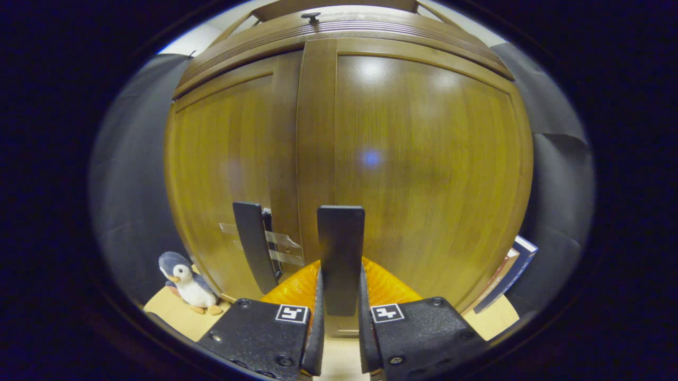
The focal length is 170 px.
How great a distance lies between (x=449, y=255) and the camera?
5.70 inches

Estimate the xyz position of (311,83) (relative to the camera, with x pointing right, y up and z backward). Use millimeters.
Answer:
(-24, 107, -113)

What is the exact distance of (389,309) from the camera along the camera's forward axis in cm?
6.1

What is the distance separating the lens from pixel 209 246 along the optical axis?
7.79 inches

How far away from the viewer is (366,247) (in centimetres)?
15.3

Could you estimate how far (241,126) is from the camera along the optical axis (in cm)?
14.1

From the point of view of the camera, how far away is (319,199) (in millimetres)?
139

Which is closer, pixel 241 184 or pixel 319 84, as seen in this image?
pixel 319 84

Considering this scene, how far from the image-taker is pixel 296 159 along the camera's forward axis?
131mm

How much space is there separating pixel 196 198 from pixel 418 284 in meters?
0.318

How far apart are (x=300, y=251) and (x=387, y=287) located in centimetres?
9.3

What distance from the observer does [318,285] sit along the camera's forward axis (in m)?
0.096

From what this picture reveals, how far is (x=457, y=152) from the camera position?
11.7 centimetres

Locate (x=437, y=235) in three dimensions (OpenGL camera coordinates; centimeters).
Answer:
(9.4, -4.5, -14.0)

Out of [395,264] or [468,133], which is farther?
[395,264]

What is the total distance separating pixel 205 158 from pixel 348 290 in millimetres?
227

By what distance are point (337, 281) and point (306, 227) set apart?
5.9 cm

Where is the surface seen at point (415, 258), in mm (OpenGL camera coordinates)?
(76, -74, -150)

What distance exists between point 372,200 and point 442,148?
3.10 inches

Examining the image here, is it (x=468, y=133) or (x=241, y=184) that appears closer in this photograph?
(x=468, y=133)

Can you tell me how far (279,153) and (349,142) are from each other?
0.190 ft
